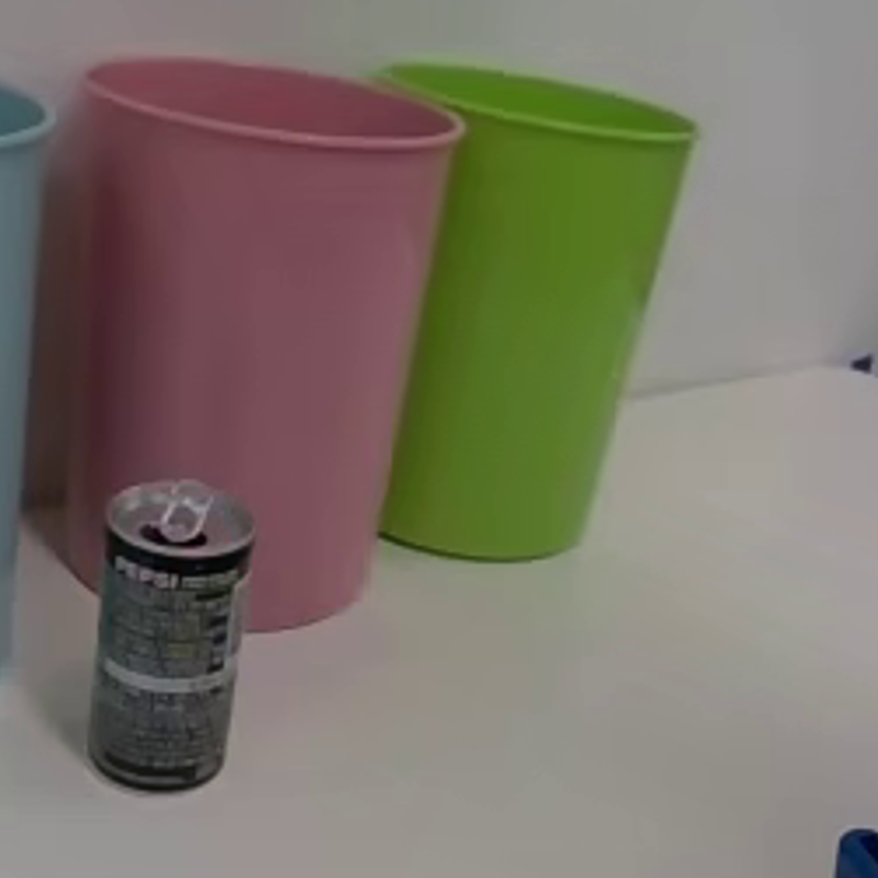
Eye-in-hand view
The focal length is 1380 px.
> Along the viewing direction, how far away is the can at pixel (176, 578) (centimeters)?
46.4
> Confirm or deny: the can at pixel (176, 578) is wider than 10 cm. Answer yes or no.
No.
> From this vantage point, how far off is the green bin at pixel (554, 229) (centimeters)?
62.2
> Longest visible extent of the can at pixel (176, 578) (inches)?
4.4
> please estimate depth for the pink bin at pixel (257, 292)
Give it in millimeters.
540
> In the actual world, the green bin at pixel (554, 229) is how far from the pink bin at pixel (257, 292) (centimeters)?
15.9
